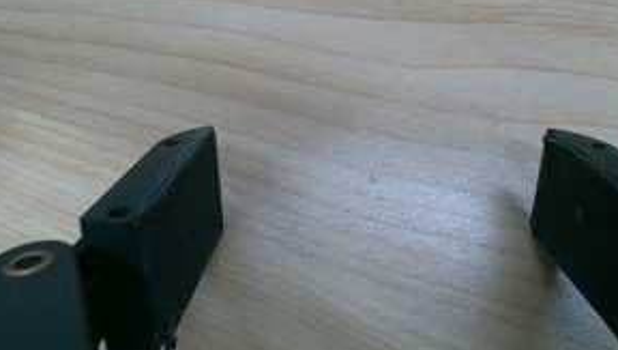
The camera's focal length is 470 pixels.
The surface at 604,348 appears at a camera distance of 0.091 metres.
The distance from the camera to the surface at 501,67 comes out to 0.120 metres.
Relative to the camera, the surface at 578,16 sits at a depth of 0.126 metres.
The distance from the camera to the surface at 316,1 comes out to 0.133 metres.
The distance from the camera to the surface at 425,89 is 0.119 metres.
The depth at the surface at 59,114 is 0.121 metres.
